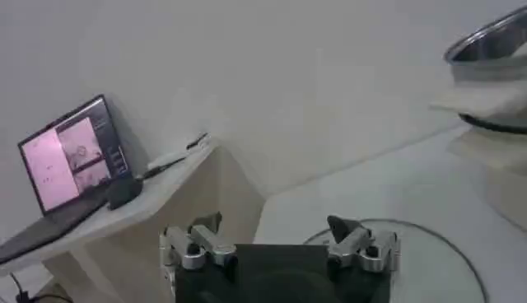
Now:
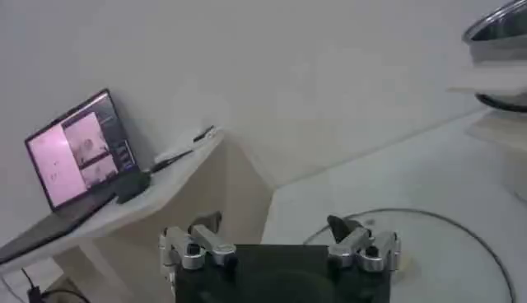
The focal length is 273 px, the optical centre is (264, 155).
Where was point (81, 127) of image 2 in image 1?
[75, 132]
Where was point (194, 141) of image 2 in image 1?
[188, 148]
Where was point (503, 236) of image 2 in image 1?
[481, 248]
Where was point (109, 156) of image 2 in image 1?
[103, 162]
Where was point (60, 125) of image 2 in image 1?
[54, 130]
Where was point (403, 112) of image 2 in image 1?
[393, 123]
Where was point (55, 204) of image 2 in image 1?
[47, 209]
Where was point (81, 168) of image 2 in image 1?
[74, 173]
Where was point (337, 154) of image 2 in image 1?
[328, 163]
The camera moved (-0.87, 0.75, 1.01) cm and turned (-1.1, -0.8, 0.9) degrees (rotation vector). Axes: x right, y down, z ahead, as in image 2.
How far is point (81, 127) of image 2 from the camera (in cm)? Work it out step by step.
Same point in image 1: (75, 132)
Lens distortion: small
Corrected for the turn = (75, 132) rotated by (1.1, 0.8, -0.9) degrees = (80, 130)
Shift in y = 130 - 127 = 3 px, too small to triangulate
Depth ≈ 74.4 cm
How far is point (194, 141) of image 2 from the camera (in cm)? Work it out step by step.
Same point in image 1: (188, 148)
Lens distortion: small
Corrected for the turn = (188, 148) rotated by (1.1, 0.8, -0.9) degrees = (192, 144)
Shift in y = 144 - 141 = 3 px, too small to triangulate
Depth ≈ 65.6 cm
